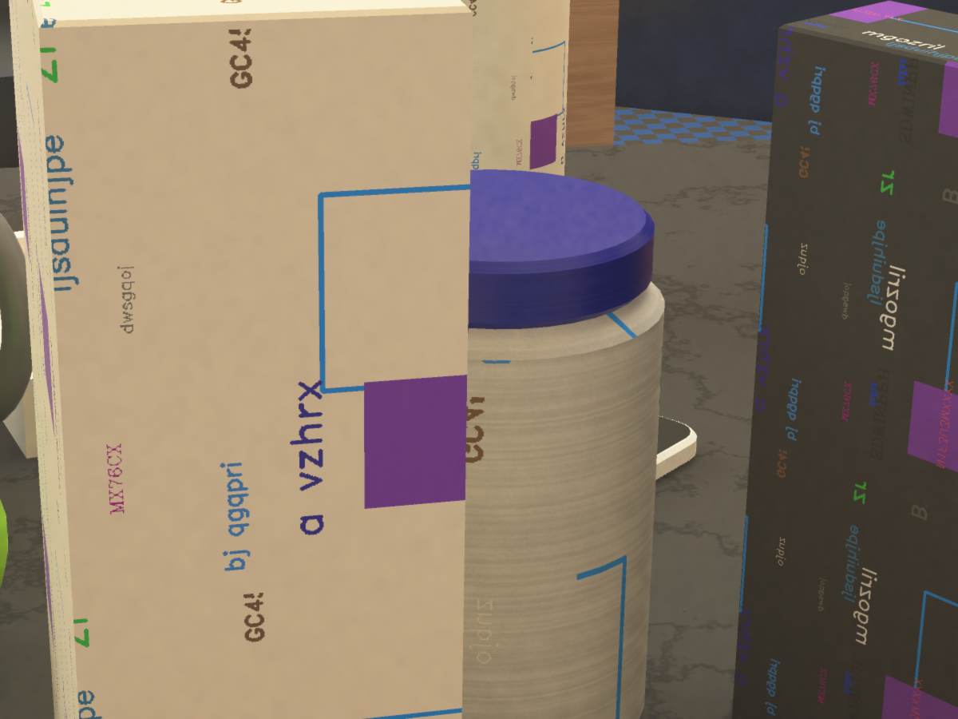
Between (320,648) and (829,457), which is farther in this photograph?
(829,457)

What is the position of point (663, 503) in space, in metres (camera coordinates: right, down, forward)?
(0.054, 0.042, 0.641)

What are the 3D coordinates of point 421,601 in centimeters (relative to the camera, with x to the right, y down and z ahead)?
(-0.9, 3.9, 34.8)

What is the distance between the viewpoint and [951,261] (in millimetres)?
438

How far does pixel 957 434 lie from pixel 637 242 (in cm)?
7.9

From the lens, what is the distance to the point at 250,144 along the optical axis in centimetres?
31.4

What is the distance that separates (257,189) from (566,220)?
170 millimetres

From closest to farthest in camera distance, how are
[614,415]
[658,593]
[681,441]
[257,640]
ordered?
[257,640] → [614,415] → [658,593] → [681,441]

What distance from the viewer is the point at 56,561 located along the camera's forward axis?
0.407 m

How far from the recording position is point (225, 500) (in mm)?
334

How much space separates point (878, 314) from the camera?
17.92 inches

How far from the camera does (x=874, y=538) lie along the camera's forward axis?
47.1 centimetres

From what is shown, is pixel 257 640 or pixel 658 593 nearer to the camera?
pixel 257 640

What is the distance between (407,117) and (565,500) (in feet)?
0.553

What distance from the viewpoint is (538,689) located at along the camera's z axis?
0.486 metres

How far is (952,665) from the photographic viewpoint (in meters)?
0.464

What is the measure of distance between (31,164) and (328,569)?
9.5 cm

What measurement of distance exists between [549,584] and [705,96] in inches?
136.53

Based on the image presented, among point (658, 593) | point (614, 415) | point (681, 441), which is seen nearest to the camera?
point (614, 415)

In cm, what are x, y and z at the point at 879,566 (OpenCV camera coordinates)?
(8.7, 4.5, 47.2)

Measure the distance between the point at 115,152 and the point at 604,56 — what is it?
60.93 inches

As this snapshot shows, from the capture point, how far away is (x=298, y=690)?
349 millimetres
